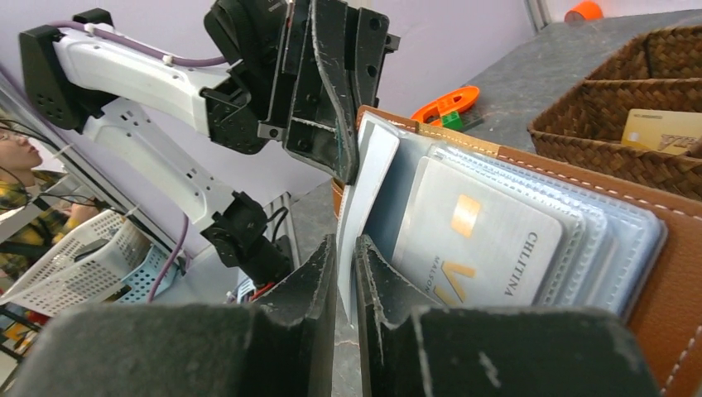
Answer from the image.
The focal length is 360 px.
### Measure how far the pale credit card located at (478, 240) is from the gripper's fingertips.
about 6 cm

